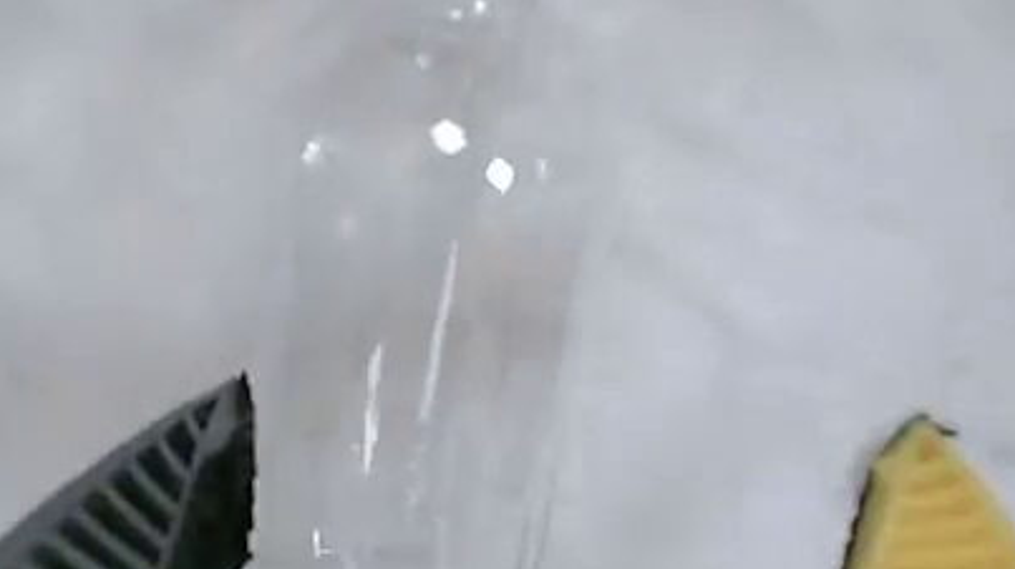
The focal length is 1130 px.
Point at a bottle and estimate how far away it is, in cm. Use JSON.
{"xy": [436, 215], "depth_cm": 15.7}
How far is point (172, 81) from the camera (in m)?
0.15
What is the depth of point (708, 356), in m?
0.17
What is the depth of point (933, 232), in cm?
15.8
